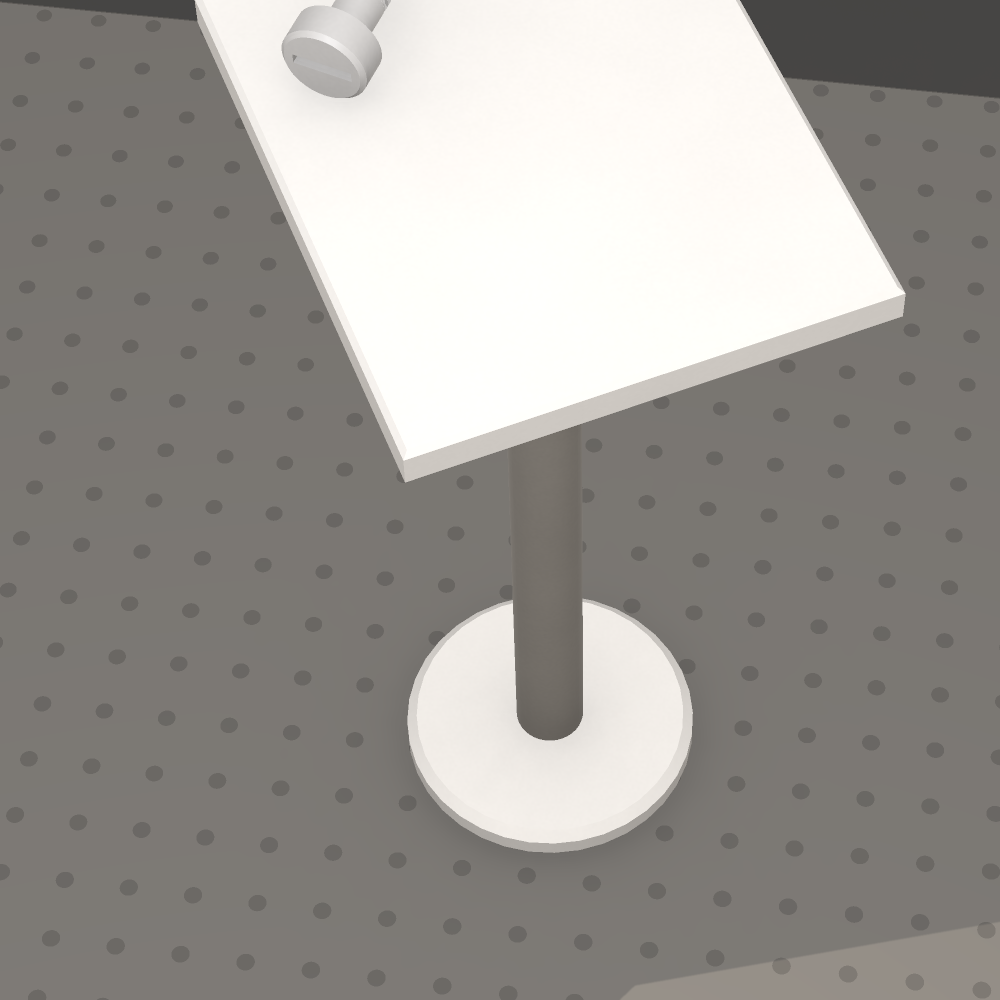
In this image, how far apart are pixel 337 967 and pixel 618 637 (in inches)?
3.58

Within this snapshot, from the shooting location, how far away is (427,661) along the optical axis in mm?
734

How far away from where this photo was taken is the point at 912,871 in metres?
0.71

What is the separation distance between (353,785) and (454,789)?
0.02 meters

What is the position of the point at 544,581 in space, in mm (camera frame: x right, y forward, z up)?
(8, 671, -15)

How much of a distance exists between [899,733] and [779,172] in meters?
0.20

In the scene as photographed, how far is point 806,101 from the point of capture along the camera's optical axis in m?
0.82

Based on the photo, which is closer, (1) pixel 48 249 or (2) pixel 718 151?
(2) pixel 718 151

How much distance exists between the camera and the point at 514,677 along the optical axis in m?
0.73

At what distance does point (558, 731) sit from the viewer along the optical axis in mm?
719

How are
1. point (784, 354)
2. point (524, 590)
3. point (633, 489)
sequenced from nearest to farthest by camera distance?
point (784, 354) < point (524, 590) < point (633, 489)

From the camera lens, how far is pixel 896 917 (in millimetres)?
707

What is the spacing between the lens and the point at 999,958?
70.2cm

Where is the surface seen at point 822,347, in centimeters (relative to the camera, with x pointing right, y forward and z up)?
(7.1, 78.4, 3.4)

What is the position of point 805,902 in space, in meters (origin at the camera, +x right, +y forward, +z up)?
(0.061, 0.710, -0.080)

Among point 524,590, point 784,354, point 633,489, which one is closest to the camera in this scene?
point 784,354

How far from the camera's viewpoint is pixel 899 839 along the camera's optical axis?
717mm

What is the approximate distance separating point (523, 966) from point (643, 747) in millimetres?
52

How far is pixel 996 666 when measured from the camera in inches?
29.08

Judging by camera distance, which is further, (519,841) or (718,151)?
(519,841)

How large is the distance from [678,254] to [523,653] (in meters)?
0.16
